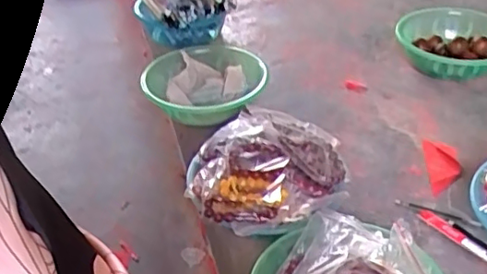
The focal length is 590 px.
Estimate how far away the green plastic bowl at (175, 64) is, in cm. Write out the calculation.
Edge pixels: (142, 92), (269, 74)
Real size: about 26.0 cm
Size in the image = sqrt((269 - 142)^2 + (92 - 74)^2) = 128 px
Distance = focal length * real size / size in the image = 590 * 26.0 / 128 = 119.8 cm
